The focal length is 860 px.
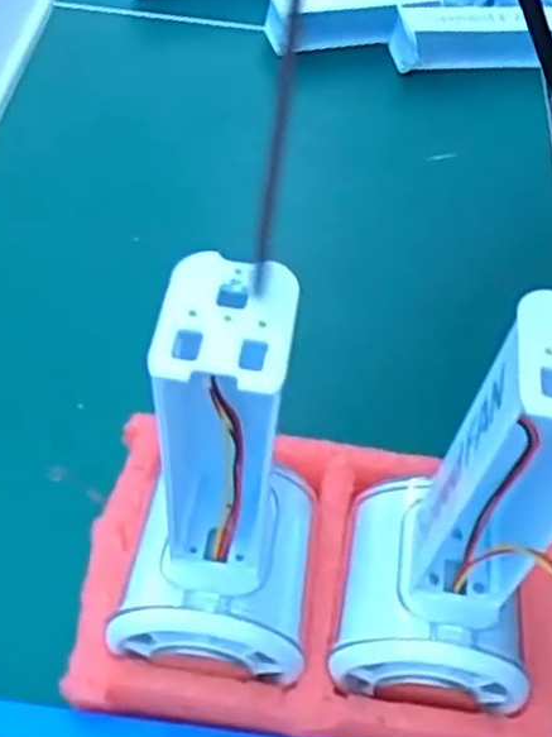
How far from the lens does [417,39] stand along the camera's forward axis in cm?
48.6

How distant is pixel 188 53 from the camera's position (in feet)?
1.72

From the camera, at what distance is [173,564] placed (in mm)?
237

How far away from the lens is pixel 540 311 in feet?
0.57

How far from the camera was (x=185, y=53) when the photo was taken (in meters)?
0.53

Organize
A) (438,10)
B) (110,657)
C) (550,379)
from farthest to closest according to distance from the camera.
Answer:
1. (438,10)
2. (110,657)
3. (550,379)

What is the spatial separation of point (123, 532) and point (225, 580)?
0.05m

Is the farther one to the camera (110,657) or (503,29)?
(503,29)

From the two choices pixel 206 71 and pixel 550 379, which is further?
pixel 206 71

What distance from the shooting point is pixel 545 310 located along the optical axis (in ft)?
0.57

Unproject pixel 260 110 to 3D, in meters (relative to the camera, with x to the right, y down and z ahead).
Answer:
(-0.009, -0.159, 0.529)

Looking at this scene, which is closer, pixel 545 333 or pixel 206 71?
pixel 545 333

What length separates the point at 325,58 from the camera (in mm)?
518

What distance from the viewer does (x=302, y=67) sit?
52.0cm

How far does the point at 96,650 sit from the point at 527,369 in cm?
15.3

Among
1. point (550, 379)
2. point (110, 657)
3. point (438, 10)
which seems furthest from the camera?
point (438, 10)

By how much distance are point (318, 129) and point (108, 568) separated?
14.06 inches

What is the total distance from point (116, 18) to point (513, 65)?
242 millimetres

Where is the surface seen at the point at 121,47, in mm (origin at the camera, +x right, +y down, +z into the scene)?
(-94, -195, 520)

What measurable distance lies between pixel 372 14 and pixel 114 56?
0.513 ft

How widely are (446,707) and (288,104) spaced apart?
1.269 ft

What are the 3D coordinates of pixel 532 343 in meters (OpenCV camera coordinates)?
(0.051, -0.005, 0.170)

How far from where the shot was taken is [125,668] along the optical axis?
0.810 feet
